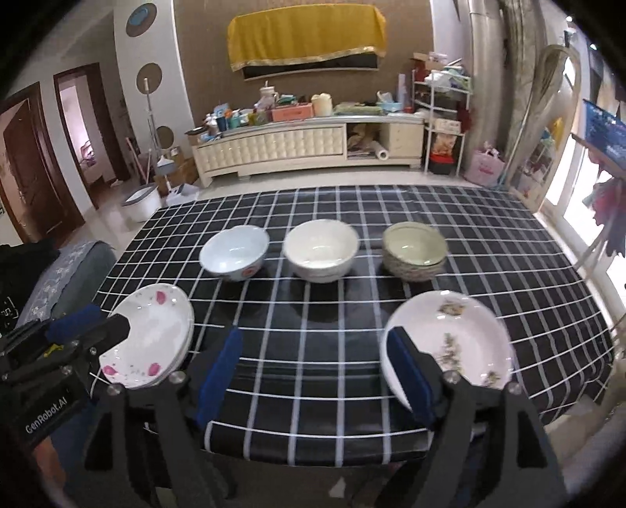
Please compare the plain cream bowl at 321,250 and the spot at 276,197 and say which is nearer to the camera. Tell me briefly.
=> The plain cream bowl at 321,250, by the look of it.
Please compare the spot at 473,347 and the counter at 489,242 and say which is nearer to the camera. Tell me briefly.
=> The spot at 473,347, by the look of it.
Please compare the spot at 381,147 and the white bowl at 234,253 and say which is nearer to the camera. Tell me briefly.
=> The white bowl at 234,253, by the look of it.
